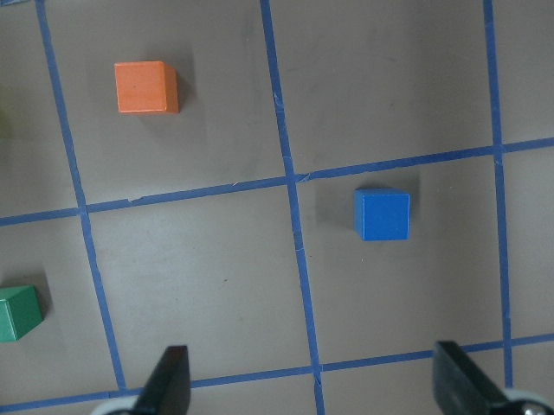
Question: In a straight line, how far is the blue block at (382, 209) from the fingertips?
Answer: It's 11.0 inches.

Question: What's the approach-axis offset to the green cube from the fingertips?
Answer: About 11.3 inches along the axis.

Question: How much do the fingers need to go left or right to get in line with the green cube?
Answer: For the green cube: 12.1 inches to the left.

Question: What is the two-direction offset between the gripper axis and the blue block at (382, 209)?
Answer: Move 3.7 inches to the right and 1.1 inches up.

